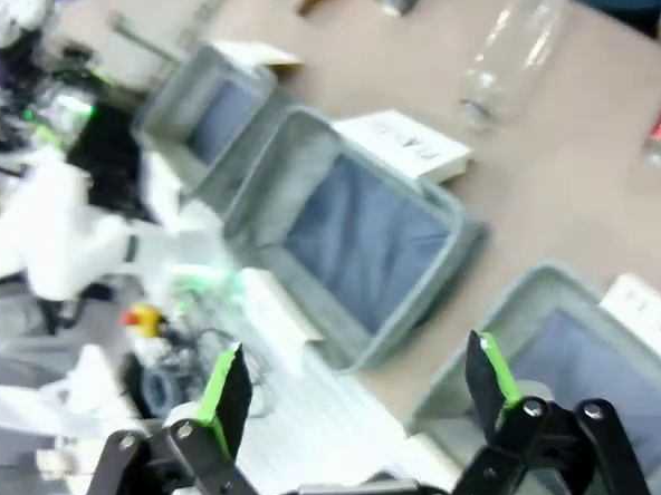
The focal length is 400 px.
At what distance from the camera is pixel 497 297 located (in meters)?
0.423

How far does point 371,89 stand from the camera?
558 mm

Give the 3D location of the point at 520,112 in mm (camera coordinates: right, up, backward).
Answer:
(229, 165, -438)

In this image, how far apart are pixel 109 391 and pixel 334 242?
72.8 centimetres

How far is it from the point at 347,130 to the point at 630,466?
0.419 metres

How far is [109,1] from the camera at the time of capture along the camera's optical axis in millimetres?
1461

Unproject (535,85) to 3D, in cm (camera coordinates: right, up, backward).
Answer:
(25.1, 20.3, -43.3)

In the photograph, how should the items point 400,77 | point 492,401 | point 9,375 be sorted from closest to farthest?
point 492,401, point 400,77, point 9,375

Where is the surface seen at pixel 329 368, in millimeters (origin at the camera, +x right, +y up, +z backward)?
(-1, -128, -420)

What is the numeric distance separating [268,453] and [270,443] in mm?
23

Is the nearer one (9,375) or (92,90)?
(92,90)

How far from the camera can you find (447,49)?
50.4 cm

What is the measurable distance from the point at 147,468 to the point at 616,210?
461 mm

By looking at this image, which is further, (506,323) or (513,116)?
(513,116)

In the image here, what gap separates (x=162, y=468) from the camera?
9.3cm

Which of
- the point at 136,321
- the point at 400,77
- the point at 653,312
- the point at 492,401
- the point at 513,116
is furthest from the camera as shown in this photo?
the point at 136,321

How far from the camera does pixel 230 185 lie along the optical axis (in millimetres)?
587

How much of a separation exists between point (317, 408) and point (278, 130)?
47.3 centimetres

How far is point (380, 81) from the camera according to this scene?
0.553 metres

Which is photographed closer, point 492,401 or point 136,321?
point 492,401

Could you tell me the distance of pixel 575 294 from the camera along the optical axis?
0.355 metres

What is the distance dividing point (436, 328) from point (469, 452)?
148mm

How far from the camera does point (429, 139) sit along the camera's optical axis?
442mm
